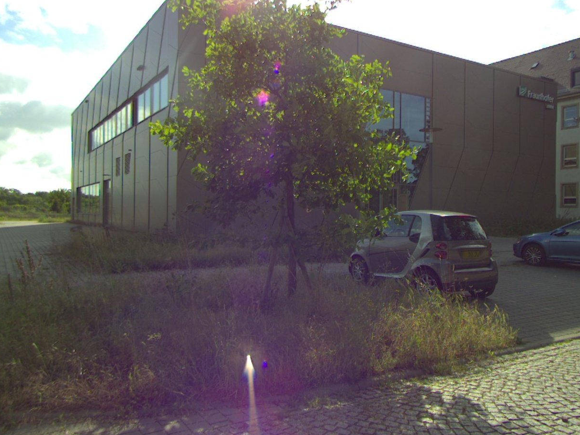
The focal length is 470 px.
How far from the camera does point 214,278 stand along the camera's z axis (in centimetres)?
742

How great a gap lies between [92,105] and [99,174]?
6.38 meters

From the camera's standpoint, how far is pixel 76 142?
1555 inches

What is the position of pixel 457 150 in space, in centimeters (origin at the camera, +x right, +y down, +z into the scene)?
(977, -381, 2822)

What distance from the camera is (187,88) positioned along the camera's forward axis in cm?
637

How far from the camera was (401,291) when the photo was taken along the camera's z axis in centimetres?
717

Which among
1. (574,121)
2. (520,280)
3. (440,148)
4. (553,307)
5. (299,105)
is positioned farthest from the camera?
(574,121)

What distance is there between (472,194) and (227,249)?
21.5 m

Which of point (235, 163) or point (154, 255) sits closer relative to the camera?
point (235, 163)

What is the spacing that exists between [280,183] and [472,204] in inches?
958

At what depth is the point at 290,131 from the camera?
5844mm

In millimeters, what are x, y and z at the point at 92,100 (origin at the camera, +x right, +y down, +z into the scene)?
(-14720, -8301, 34170)

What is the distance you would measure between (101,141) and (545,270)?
2757 cm

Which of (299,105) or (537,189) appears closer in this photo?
(299,105)

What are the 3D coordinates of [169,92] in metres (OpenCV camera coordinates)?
(-1.65, -1.64, 6.34)

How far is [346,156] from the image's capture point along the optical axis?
623cm

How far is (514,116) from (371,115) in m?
28.9

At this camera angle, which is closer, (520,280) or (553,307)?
(553,307)

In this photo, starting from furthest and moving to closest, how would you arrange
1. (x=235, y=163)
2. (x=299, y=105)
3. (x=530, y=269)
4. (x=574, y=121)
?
(x=574, y=121) > (x=530, y=269) > (x=299, y=105) > (x=235, y=163)

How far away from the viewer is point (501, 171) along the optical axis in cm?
3066

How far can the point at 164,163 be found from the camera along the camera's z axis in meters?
19.7

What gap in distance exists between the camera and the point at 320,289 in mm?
6775

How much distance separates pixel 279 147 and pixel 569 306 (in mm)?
5779
